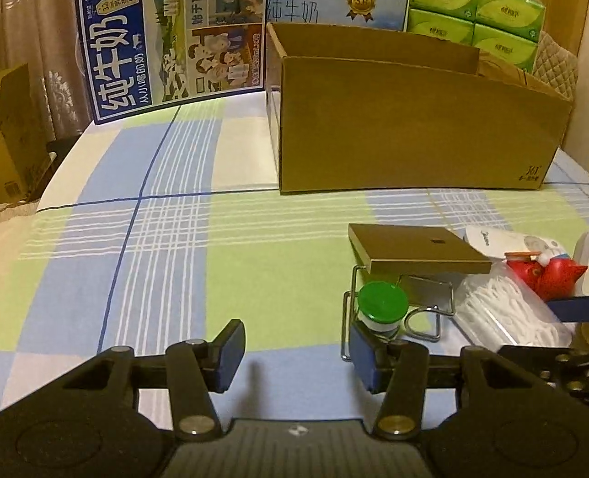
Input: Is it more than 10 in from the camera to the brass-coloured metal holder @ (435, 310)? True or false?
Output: False.
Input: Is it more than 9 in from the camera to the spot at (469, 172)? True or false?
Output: True.
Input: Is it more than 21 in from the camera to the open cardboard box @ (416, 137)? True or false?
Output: False.
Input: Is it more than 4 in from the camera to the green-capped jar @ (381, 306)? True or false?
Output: True.
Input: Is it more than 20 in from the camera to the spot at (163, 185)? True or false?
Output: False.
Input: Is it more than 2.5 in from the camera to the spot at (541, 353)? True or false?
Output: True.
